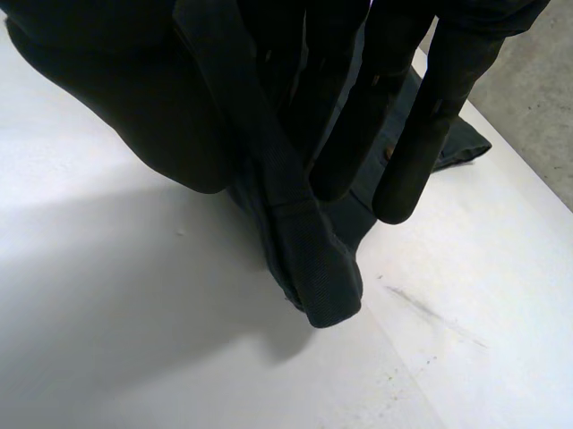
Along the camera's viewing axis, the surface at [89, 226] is thirteen centimetres out.
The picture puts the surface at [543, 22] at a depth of fifty-three centimetres.
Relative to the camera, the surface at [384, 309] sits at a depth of nineteen centimetres.
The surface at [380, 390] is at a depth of sixteen centimetres.
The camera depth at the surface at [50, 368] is ten centimetres.
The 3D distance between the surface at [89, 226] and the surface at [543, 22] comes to sixty-eight centimetres.
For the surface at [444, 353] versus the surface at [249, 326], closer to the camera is the surface at [249, 326].
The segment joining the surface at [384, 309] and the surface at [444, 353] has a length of four centimetres.
